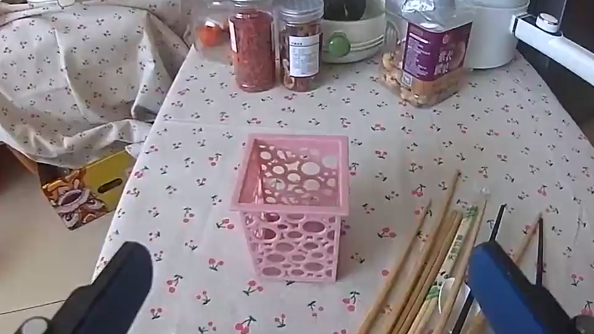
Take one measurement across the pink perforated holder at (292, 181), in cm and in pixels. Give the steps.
True size ≈ 11.8 cm
Edge pixels: (289, 135), (289, 280)
Size in the image = 280 − 135 = 145 px
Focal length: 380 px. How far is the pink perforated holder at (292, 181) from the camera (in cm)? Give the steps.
Distance = focal length × true size ÷ size in the image = 380 × 11.8 ÷ 145 = 30.9 cm
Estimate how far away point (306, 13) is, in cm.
44.0
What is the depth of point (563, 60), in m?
0.428
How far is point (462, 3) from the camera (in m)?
0.411
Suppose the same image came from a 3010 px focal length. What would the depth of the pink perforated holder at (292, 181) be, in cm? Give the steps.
Distance = focal length × true size ÷ size in the image = 3010 × 11.8 ÷ 145 = 245.0 cm
